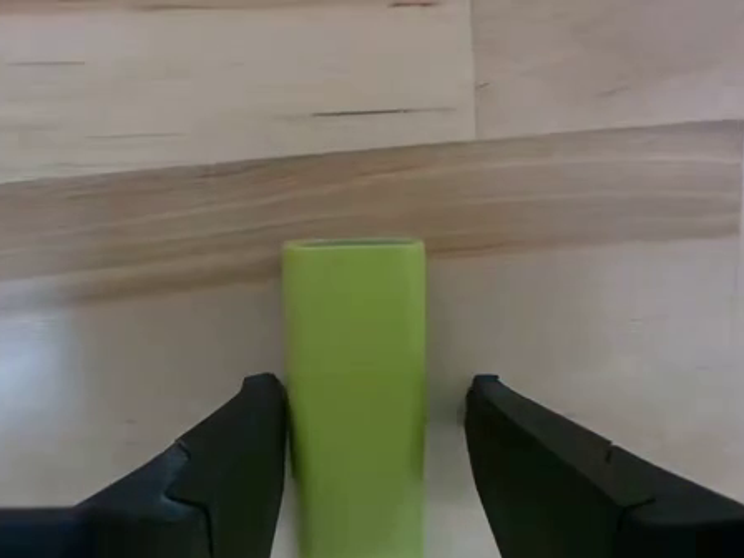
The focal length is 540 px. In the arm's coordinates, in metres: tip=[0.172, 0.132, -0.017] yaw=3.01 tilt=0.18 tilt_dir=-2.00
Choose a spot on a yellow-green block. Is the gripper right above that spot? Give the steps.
Yellow-green block: at (356, 417)
Where the gripper would land: (378, 398)
Offset right in the picture ≈ -0.006 m
Offset up in the picture ≈ 0.003 m
Picture right, in the arm's axes = (cos(yaw), sin(yaw)) = (cos(3.01), sin(3.01)) = (-0.991, 0.131)
Picture up, in the arm's axes = (-sin(yaw), cos(yaw)) = (-0.131, -0.991)
Move = offset right * picture right + offset up * picture up = -0.006 * (-0.991, 0.131) + 0.003 * (-0.131, -0.991) = (0.006, -0.004) m
Target = tip + move = (0.172, 0.132) + (0.006, -0.004) = (0.178, 0.128) m
Length of the move = sqrt(0.006^2 + (-0.004)^2) = 0.007 m
Lined up (within 0.02 m)? 0.007 < 0.02, so yes
